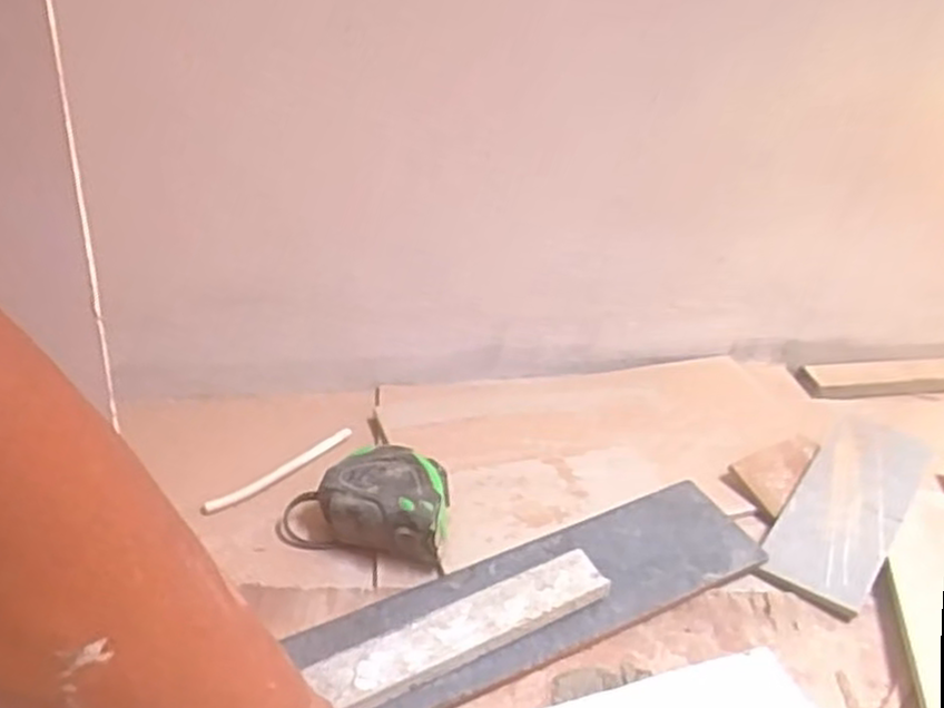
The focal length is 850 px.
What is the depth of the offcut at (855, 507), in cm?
65.0
